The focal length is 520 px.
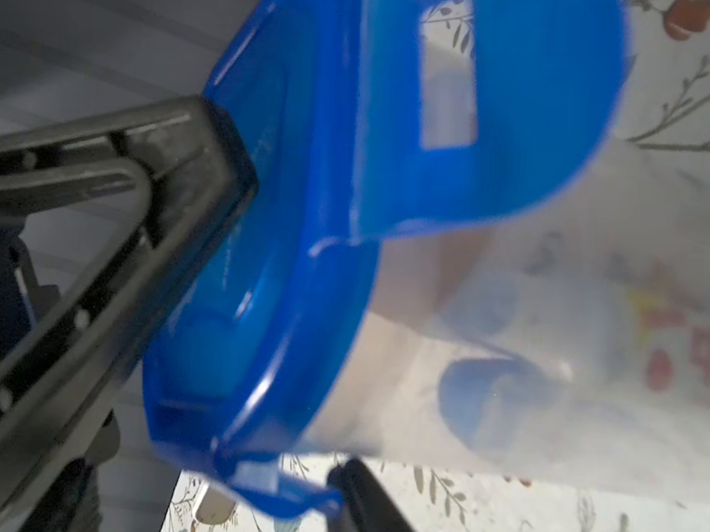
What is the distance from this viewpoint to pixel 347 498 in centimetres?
9.4

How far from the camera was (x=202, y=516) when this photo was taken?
1.228 ft

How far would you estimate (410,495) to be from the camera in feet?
0.828

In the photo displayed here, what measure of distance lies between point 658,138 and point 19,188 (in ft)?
0.633

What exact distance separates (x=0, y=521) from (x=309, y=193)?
7.6 centimetres

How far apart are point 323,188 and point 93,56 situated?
0.431 metres

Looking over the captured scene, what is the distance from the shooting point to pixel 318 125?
0.068 meters

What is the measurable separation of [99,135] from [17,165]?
0.055 feet

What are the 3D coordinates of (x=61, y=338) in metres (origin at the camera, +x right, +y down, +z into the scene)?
(-0.043, 0.010, 0.072)

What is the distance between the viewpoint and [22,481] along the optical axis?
0.082 m

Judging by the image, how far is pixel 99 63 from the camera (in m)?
0.404

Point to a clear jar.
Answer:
(629, 346)

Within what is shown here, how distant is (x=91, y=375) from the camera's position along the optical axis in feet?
0.245

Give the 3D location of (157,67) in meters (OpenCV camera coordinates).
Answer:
(-0.177, -0.166, 0.429)

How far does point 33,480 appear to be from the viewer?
3.32 inches
